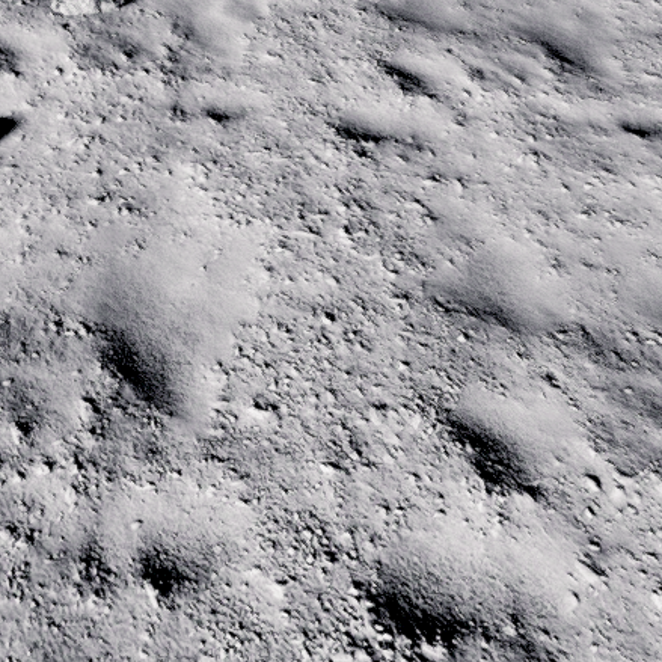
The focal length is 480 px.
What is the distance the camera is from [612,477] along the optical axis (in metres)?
2.95

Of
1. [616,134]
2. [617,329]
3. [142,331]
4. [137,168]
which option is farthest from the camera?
[616,134]

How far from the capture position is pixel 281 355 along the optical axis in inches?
130

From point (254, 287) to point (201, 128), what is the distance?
79.8 inches

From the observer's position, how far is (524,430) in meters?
3.09

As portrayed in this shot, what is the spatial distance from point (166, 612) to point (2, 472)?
1.32 metres

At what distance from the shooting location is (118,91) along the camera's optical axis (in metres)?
4.97

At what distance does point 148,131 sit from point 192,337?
242cm

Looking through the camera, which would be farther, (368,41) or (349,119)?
(368,41)

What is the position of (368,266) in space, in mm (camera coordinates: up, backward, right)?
(478, -3852, 279)

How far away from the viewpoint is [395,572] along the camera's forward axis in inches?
99.1

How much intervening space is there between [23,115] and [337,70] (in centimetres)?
314

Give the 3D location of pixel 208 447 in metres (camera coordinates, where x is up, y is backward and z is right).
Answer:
(-0.73, -2.89, -0.76)

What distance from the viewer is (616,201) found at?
4.57 m

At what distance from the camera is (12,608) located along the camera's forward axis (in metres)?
2.28

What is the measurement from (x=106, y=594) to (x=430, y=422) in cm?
212

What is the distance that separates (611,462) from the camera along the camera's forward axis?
9.89 ft

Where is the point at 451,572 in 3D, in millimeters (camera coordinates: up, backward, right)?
(-1322, -2536, 654)

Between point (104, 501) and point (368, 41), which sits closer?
point (104, 501)

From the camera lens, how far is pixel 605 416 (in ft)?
10.5

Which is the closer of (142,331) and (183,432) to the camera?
(183,432)

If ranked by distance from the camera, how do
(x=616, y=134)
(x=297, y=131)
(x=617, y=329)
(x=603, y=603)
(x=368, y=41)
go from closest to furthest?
(x=603, y=603) < (x=617, y=329) < (x=297, y=131) < (x=616, y=134) < (x=368, y=41)

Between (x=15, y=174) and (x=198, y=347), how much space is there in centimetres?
246
